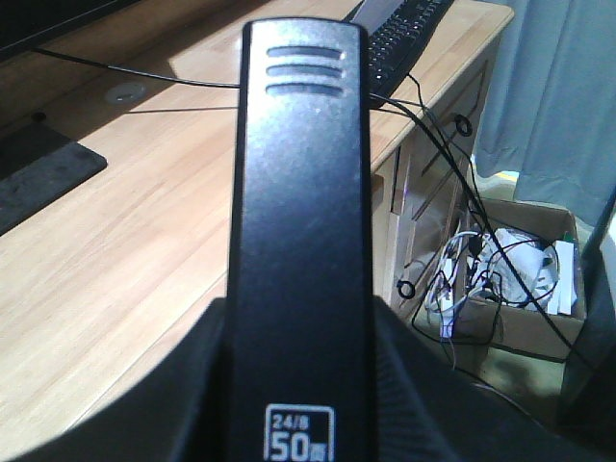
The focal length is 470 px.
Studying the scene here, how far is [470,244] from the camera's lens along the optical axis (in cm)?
125.6

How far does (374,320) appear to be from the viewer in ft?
0.333

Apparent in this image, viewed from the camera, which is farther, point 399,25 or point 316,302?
point 399,25

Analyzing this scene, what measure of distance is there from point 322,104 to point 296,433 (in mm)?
71

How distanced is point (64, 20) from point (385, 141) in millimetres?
475

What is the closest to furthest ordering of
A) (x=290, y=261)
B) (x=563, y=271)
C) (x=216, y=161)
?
(x=290, y=261)
(x=216, y=161)
(x=563, y=271)

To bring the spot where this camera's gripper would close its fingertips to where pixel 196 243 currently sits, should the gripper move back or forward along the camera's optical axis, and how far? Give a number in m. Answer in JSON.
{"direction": "forward", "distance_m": 0.352}

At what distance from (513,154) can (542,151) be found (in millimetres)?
112

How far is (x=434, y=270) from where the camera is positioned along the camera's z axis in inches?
49.46

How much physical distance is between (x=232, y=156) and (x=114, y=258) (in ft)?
0.628

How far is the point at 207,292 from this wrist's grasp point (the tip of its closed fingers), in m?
0.317

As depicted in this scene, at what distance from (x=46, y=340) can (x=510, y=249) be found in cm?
109.8

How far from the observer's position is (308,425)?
0.091m

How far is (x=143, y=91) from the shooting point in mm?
713

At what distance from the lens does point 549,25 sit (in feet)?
3.960

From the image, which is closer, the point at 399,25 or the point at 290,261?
the point at 290,261

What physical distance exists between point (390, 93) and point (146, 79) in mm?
372

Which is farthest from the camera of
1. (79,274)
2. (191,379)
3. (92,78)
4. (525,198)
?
(525,198)

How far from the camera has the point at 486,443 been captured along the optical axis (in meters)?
0.062

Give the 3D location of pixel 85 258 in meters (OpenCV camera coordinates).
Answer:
(-0.206, 0.046, 0.466)

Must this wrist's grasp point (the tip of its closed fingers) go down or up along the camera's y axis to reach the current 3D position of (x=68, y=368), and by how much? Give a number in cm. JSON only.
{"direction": "down", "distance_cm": 9.2}

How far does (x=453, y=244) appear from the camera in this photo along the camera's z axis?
127.0cm

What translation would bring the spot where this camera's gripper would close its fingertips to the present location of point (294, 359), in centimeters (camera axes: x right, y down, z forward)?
(-0.1, -0.1, -2.6)

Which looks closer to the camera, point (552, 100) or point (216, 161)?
point (216, 161)

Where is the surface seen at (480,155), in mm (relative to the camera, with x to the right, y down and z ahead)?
(612, -186, 1598)

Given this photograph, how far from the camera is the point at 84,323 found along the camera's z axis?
1.331 ft

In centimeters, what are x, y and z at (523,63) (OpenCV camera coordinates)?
(61.6, -40.5, 131.3)
